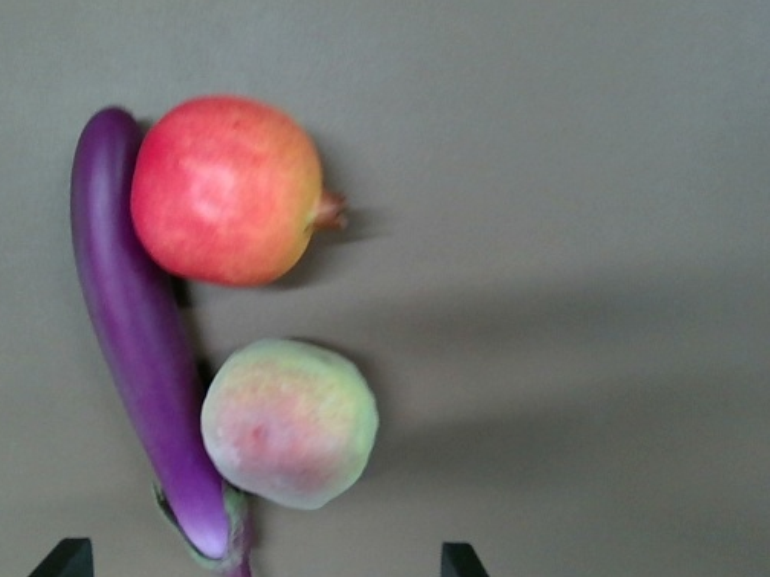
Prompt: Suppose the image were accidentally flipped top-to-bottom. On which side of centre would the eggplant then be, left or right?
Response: left

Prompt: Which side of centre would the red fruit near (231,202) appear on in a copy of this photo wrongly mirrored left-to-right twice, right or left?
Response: left

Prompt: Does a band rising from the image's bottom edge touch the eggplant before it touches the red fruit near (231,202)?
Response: yes

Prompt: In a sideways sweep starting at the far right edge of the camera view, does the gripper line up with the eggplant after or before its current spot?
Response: after

